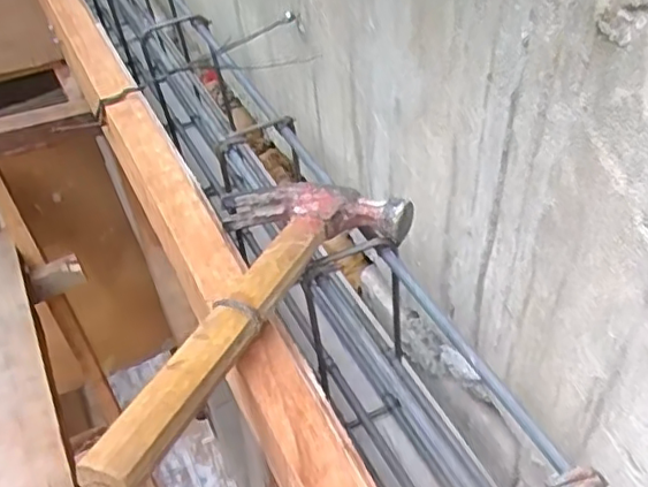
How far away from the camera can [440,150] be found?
0.479m

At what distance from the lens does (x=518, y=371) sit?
511mm

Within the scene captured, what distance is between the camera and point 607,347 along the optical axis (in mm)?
404

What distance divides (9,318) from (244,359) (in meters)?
0.915

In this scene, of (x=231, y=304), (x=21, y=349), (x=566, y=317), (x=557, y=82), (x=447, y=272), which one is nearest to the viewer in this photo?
(x=557, y=82)

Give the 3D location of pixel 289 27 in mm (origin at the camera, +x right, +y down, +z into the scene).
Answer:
(-30, -191, 605)

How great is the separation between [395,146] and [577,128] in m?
0.205

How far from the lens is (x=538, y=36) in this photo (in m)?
0.344

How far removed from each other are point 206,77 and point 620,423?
782mm

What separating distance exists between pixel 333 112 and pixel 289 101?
0.070 metres

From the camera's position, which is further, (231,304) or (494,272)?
(494,272)

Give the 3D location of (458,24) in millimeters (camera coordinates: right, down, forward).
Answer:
(77, -126, 394)

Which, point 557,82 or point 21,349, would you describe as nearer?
point 557,82

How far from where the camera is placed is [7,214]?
124.7 cm

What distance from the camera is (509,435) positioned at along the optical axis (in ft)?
1.953

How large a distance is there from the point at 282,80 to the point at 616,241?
38.6 centimetres

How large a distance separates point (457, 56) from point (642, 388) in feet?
0.719

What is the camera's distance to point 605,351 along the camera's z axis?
0.405 m

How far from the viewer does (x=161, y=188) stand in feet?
1.633

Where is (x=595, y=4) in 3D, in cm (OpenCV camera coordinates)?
(11.9, -10.5, 30.0)

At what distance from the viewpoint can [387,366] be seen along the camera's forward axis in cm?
59.1

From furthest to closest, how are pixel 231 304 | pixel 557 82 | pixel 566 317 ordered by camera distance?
1. pixel 566 317
2. pixel 231 304
3. pixel 557 82

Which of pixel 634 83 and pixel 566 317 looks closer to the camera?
pixel 634 83
